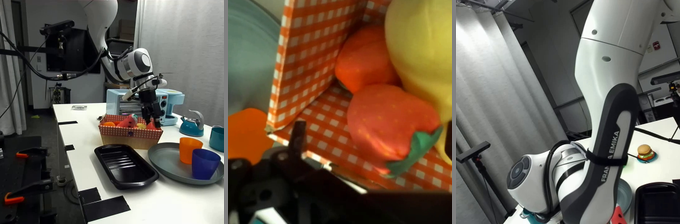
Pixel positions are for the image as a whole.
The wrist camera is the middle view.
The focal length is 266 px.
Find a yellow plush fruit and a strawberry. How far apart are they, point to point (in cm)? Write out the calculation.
Yellow plush fruit: pixel (439, 45), depth ≈ 12.6 cm
Strawberry: pixel (389, 125), depth ≈ 14.0 cm
Difference in the image plane ≈ 4.4 cm
Depth difference = 14.0 − 12.6 = 1.4 cm
Distance = √(difference in the image plane² + depth difference²) = √(4.4² + 1.4²) = 4.6 cm
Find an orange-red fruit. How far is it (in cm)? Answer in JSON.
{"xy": [364, 59], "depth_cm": 17.1}
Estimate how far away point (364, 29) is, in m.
0.184
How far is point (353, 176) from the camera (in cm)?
16.1
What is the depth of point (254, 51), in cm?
26.6
